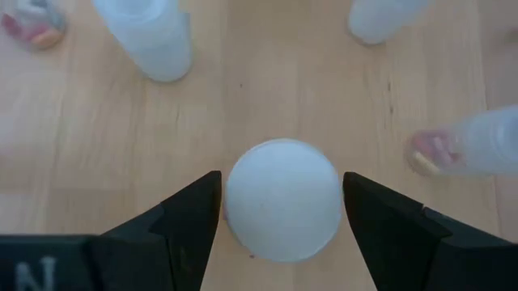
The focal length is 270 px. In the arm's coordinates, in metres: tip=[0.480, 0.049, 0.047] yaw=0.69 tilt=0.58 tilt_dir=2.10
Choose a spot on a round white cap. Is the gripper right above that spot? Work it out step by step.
Round white cap: at (283, 195)
Going straight down, the gripper lands at: (283, 191)
Error right in the image ≈ -0.003 m
Error up in the image ≈ -0.001 m
Image right, in the arm's axes = (cos(yaw), sin(yaw)) = (cos(0.69), sin(0.69)) = (0.771, 0.637)
Image up, in the arm's axes = (-sin(yaw), cos(yaw)) = (-0.637, 0.771)
Move = error right * image right + error up * image up = -0.003 * (0.771, 0.637) + (-0.001) * (-0.637, 0.771) = (-0.002, -0.003) m
Goal = tip + move = (0.480, 0.049) + (-0.002, -0.003) = (0.478, 0.046) m
Distance to move = sqrt((-0.002)^2 + (-0.003)^2) = 0.004 m
Lined up (within 0.02 m)? 0.004 < 0.02, so yes
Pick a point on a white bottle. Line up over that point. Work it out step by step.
White bottle: at (146, 23)
Going straight down, the gripper lands at: (283, 191)
Error right in the image ≈ -0.056 m
Error up in the image ≈ 0.066 m
Image right, in the arm's axes = (cos(yaw), sin(yaw)) = (cos(0.69), sin(0.69)) = (0.771, 0.637)
Image up, in the arm's axes = (-sin(yaw), cos(yaw)) = (-0.637, 0.771)
Move = error right * image right + error up * image up = -0.056 * (0.771, 0.637) + 0.066 * (-0.637, 0.771) = (-0.085, 0.015) m
Goal = tip + move = (0.480, 0.049) + (-0.085, 0.015) = (0.395, 0.064) m
Distance to move = sqrt((-0.085)^2 + 0.015^2) = 0.086 m
Lined up before the move (within 0.02 m)? 0.086 >= 0.02, so no
